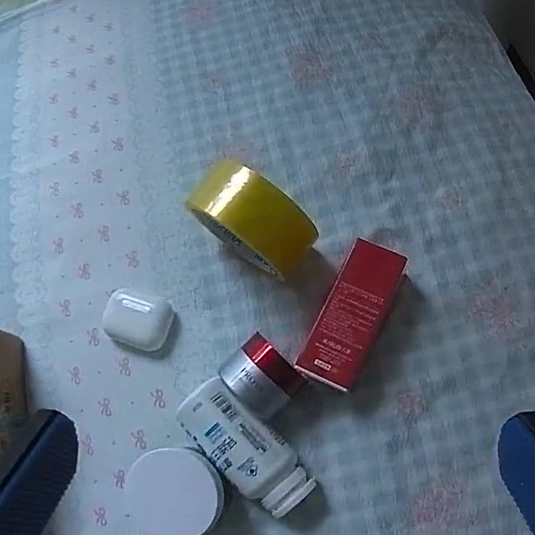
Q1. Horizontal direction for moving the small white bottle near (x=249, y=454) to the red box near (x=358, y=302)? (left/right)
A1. right

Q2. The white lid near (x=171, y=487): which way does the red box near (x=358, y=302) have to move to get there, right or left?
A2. left

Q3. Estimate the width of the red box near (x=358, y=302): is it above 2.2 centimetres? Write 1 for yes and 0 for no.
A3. 1

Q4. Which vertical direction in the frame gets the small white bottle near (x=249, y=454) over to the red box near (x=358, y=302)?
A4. up

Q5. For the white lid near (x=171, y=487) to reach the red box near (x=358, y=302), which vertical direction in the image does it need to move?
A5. up

